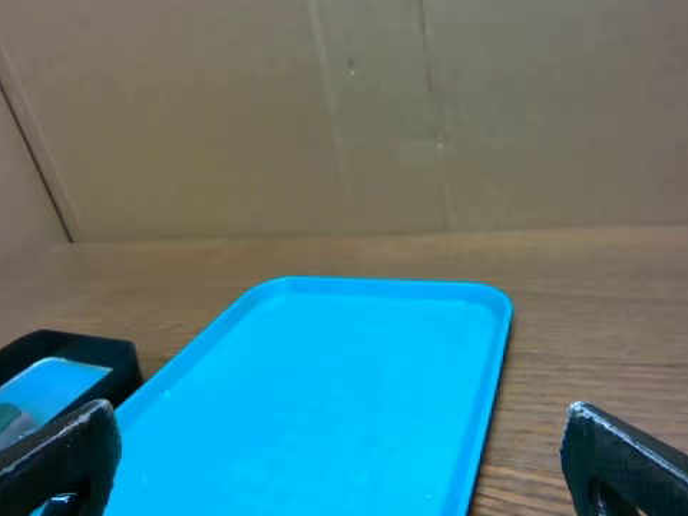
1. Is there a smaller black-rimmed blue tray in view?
Yes.
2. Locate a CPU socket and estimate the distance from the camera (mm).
Not in this picture.
